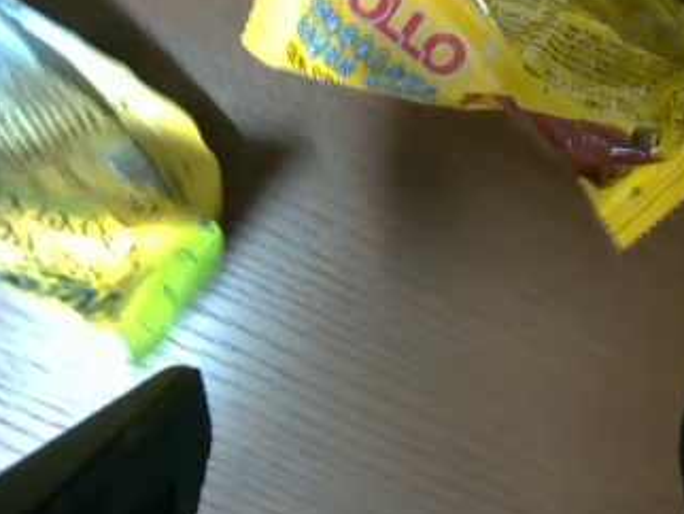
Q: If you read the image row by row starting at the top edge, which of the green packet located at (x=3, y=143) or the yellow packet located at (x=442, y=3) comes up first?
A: The yellow packet
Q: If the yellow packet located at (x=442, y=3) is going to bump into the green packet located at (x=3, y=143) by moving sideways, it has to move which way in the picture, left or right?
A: Left
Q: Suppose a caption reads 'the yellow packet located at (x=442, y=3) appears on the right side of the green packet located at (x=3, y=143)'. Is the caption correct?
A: Yes
